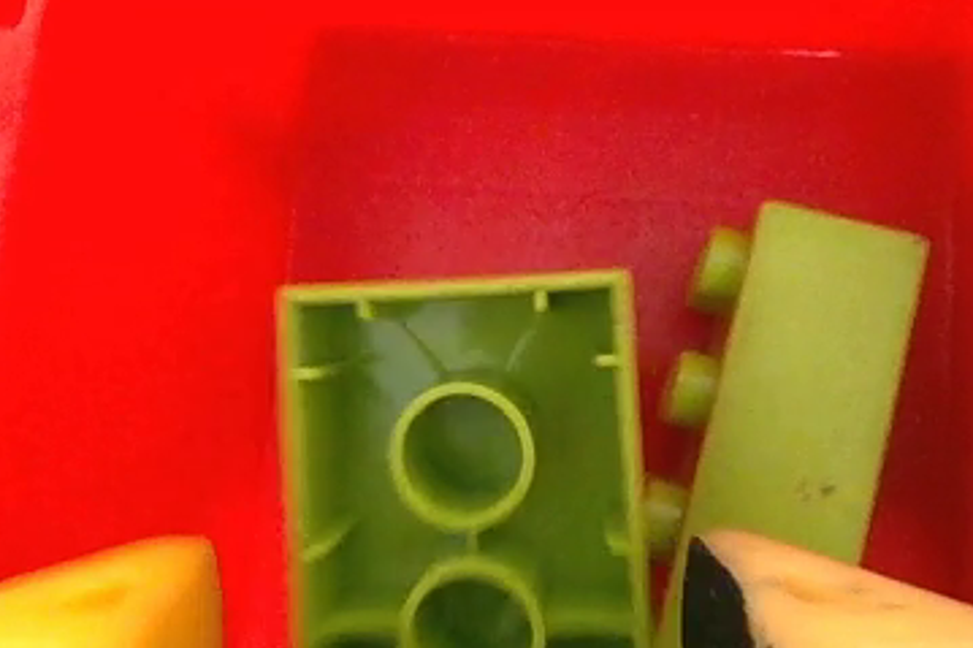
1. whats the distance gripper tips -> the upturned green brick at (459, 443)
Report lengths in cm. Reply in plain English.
About 1.4 cm.
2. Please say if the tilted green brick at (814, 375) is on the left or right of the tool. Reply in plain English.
Should be right.
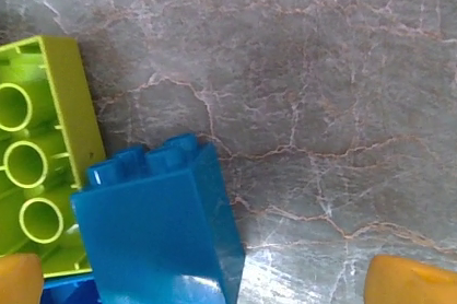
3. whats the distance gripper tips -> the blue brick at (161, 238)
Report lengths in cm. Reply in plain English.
About 1.4 cm.
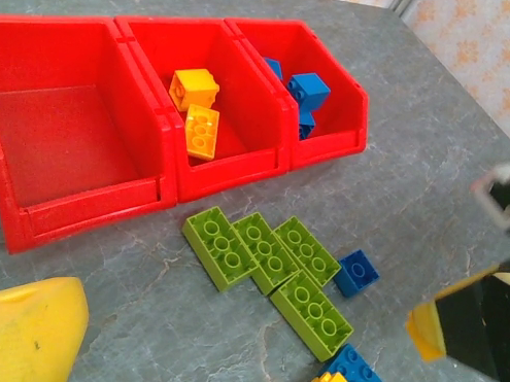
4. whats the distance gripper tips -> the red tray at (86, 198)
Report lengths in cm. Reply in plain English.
About 23.2 cm.
